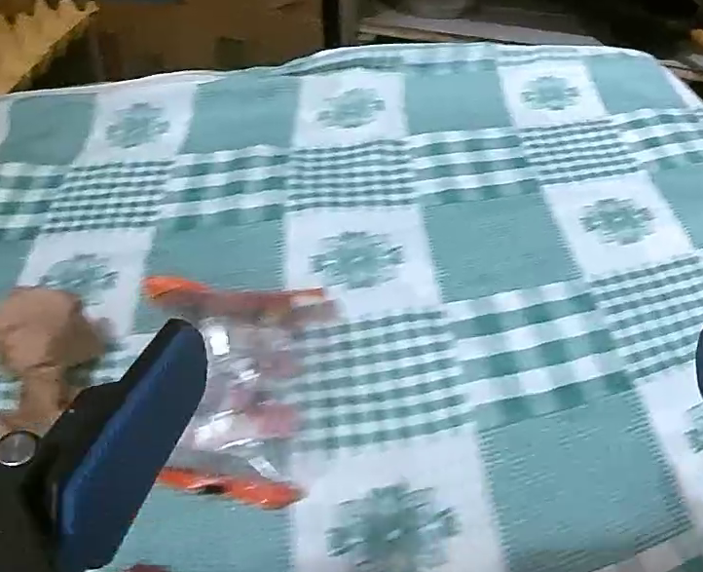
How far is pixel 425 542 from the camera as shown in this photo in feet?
0.726

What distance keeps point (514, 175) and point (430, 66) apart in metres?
0.138

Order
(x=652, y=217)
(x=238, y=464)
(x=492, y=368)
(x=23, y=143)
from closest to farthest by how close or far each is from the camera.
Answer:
(x=238, y=464)
(x=492, y=368)
(x=652, y=217)
(x=23, y=143)

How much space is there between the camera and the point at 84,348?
0.885ft

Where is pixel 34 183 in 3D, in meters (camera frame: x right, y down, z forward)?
(-0.223, -0.059, 0.374)

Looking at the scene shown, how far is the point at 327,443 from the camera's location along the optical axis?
0.254m

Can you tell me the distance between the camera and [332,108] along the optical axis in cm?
42.4

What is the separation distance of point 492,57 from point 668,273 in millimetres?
252

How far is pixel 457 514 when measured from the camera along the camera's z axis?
0.229 meters

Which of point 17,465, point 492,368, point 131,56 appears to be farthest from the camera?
point 131,56

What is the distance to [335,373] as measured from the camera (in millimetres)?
279

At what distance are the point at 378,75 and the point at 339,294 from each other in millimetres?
216

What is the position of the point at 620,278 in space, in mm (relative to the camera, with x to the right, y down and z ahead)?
(147, 0, 309)

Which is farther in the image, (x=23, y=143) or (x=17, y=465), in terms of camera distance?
(x=23, y=143)

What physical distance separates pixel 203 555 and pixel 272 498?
0.125ft

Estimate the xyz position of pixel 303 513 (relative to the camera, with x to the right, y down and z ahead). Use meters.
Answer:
(-0.022, 0.093, 0.232)

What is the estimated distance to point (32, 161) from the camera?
0.389 meters

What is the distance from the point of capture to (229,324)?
28.6 centimetres

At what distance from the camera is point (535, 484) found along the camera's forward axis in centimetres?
23.4

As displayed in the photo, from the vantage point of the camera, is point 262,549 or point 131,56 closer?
point 262,549

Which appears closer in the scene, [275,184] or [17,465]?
[17,465]

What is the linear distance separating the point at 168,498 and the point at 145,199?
0.648ft

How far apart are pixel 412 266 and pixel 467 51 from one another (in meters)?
0.235
